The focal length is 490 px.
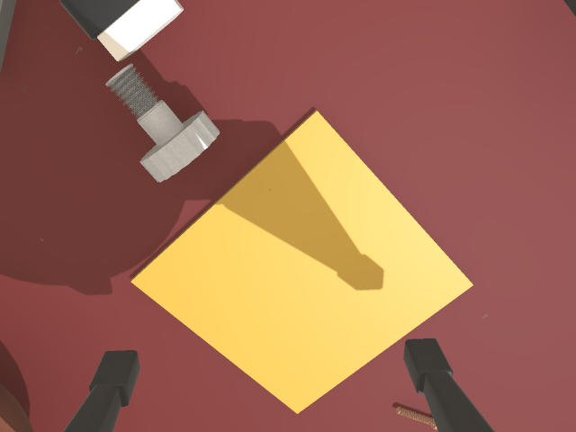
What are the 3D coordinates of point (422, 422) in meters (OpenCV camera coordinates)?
(0.057, 0.088, 0.206)

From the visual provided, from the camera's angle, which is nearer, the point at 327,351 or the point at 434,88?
the point at 434,88

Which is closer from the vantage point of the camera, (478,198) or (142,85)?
(142,85)

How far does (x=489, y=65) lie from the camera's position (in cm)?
15.2

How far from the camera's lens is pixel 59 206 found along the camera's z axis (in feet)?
0.536

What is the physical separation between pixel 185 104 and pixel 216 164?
2.1 cm

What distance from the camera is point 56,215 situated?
16.4 centimetres

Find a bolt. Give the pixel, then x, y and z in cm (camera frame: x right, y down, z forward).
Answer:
[163, 127], at (-3.5, -2.5, 13.8)

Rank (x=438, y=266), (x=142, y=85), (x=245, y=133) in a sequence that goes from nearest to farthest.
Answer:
(x=142, y=85), (x=245, y=133), (x=438, y=266)

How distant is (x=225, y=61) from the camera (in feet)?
0.484

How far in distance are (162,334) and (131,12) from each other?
0.114m

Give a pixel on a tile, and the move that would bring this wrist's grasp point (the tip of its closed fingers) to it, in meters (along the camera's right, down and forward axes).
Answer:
(303, 268), offset (0.011, -0.026, 0.018)

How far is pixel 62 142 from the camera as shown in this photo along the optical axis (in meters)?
0.155

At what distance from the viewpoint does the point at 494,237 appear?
176 millimetres

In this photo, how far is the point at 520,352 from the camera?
0.198 metres

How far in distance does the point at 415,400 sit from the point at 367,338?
0.137 feet

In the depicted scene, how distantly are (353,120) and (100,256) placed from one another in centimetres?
9.9

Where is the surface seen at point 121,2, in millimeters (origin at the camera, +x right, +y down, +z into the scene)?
(-44, -56, 127)

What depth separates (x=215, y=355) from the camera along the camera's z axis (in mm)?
191
